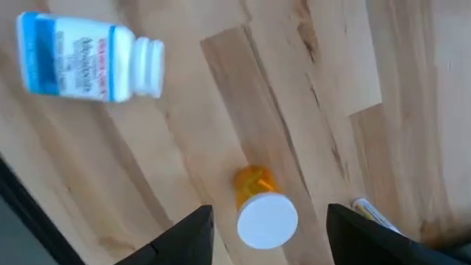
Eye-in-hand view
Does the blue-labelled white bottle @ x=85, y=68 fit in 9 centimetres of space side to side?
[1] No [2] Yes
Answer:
[2] Yes
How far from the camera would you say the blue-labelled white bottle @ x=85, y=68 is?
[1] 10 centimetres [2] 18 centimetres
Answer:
[2] 18 centimetres
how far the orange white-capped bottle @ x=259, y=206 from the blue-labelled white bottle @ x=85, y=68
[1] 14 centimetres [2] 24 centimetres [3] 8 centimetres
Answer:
[1] 14 centimetres
